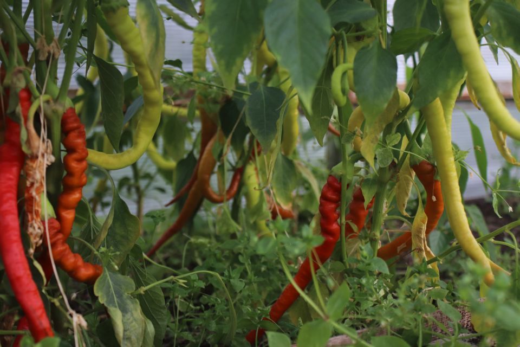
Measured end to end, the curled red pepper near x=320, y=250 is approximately 20.3 centimeters.
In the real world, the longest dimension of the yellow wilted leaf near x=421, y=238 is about 10.0 centimeters.
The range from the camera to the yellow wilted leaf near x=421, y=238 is 87.5 centimeters.
